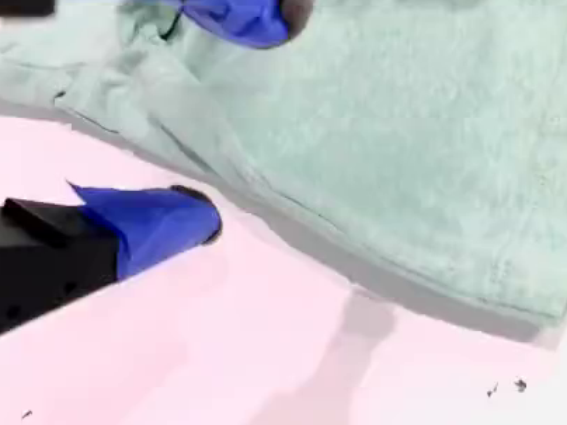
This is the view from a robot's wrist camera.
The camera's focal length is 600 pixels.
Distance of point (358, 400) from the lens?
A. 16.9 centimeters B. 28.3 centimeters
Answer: A.
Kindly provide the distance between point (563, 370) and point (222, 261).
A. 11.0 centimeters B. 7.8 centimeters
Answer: A.
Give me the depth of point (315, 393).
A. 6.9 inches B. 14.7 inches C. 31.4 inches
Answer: A.
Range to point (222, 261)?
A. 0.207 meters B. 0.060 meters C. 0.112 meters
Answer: A.
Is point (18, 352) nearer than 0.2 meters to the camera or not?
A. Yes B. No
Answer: B.
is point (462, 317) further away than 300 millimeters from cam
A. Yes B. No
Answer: B.
